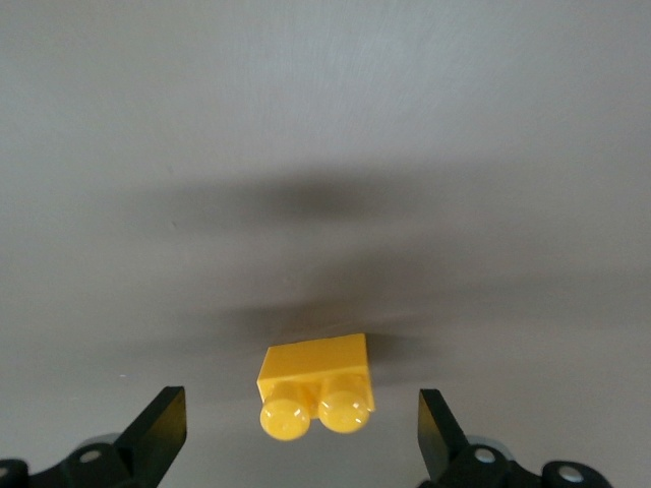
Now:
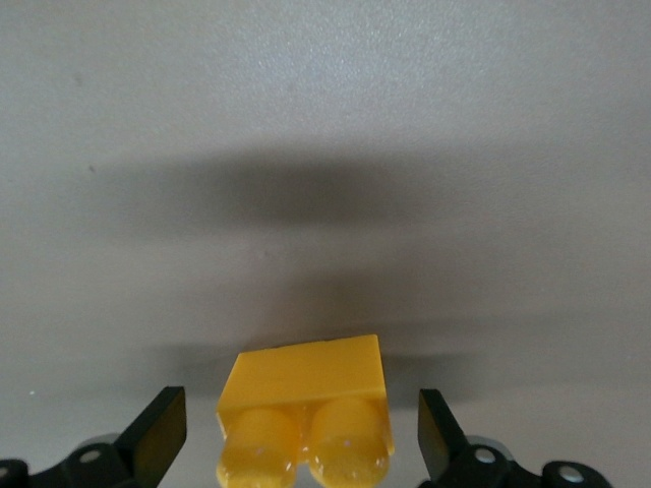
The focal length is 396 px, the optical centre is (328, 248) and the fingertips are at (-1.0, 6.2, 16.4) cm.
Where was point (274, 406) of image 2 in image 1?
[295, 379]
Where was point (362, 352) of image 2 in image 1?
[353, 344]
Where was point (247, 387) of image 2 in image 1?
[276, 367]
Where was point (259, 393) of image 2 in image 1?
[285, 372]
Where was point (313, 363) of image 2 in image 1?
[321, 353]
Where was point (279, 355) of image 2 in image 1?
[297, 347]
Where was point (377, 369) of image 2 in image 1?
[363, 354]
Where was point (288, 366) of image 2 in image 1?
[303, 356]
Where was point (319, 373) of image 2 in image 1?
[325, 359]
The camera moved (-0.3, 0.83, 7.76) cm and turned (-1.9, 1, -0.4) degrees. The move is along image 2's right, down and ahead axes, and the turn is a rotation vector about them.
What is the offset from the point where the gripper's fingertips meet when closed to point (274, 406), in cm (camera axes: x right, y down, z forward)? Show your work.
In image 1: (295, 379)
Lens distortion: small
Without the rotation = (295, 379) rotated by (1.9, -1, 0.4) degrees = (288, 365)
Parallax in y = 365 − 406 = -41 px
Pixels from centre = 365 − 248 = 117 px
Depth = (focal length × move down − pixels from centre × move ahead) ÷ parallax = (396 × 0.83 − 117 × 7.76) ÷ (-41) = (328.68 − 907.92) ÷ (-41) = -579.24 ÷ (-41) = 14.1 cm
Right of the camera = (x − centre x) × depth ÷ focal length = (274 − 328) × 14.1 ÷ 396 = -1.9 cm
Down from the camera = (y − centre y) × depth ÷ focal length = (406 − 248) × 14.1 ÷ 396 = 5.6 cm
Offset = (right, down, depth) − fingertips = (-1.9, 5.6, 14.1) − (-1.0, 6.2, 16.4) = (-0.9, -0.6, -2.3) cm
Between the fingers? yes
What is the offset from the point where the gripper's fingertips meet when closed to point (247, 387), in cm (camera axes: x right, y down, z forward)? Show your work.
In image 1: (276, 367)
Lens distortion: small
Without the rotation = (276, 367) rotated by (1.9, -1, 0.4) degrees = (269, 353)
Parallax in y = 353 − 387 = -34 px
Pixels from centre = 353 − 248 = 105 px
Depth = (focal length × move down − pixels from centre × move ahead) ÷ parallax = (396 × 0.83 − 105 × 7.76) ÷ (-34) = (328.68 − 814.8) ÷ (-34) = -486.12 ÷ (-34) = 14.3 cm
Right of the camera = (x − centre x) × depth ÷ focal length = (247 − 328) × 14.3 ÷ 396 = -2.9 cm
Down from the camera = (y − centre y) × depth ÷ focal length = (387 − 248) × 14.3 ÷ 396 = 5.0 cm
Offset = (right, down, depth) − fingertips = (-2.9, 5.0, 14.3) − (-1.0, 6.2, 16.4) = (-1.9, -1.2, -2.1) cm
Between the fingers? maybe
